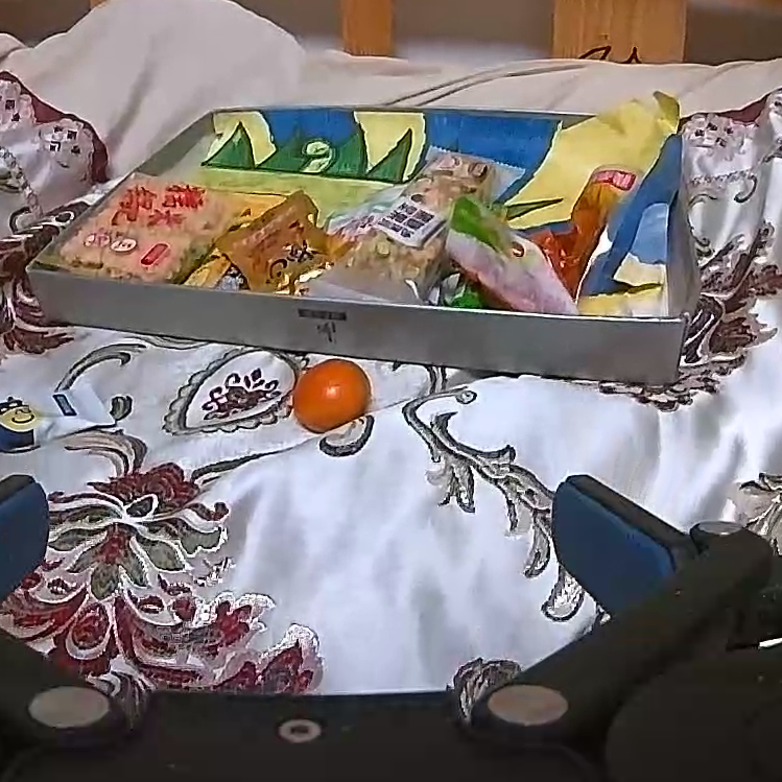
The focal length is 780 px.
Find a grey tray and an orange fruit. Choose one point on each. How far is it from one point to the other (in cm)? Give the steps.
Grey tray: pixel (396, 330), depth ≈ 35.8 cm
Orange fruit: pixel (333, 395), depth ≈ 33.2 cm
Gap across the image ≈ 4.0 cm
Depth gap = 35.8 − 33.2 = 2.6 cm
Straight-line distance = √(gap across the image² + depth gap²) = √(4.0² + 2.6²) = 4.8 cm
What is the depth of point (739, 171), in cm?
45.5
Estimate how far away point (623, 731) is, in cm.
5.0
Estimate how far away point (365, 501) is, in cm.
27.4
